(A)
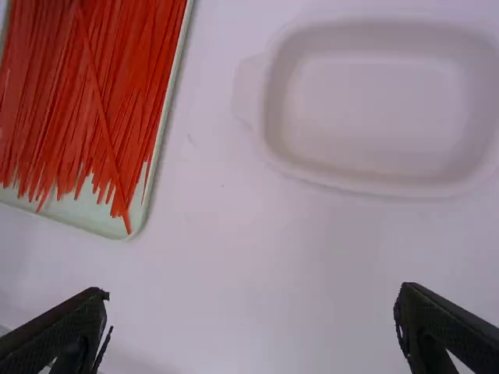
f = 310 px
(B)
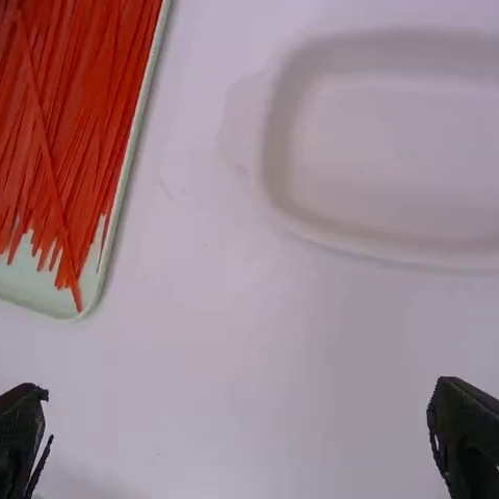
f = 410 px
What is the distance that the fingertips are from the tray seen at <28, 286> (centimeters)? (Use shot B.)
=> approximately 32cm
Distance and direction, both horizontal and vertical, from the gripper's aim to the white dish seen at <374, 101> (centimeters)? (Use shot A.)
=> right by 11cm, up by 2cm
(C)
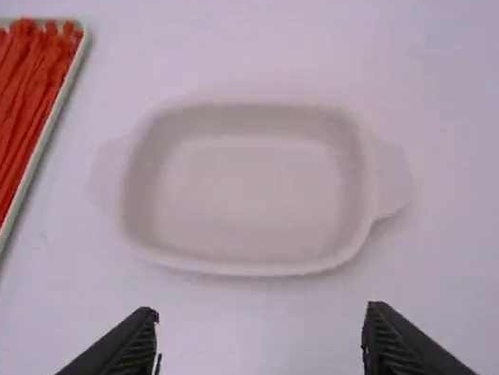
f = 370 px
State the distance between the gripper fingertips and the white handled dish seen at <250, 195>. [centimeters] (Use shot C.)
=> approximately 22cm
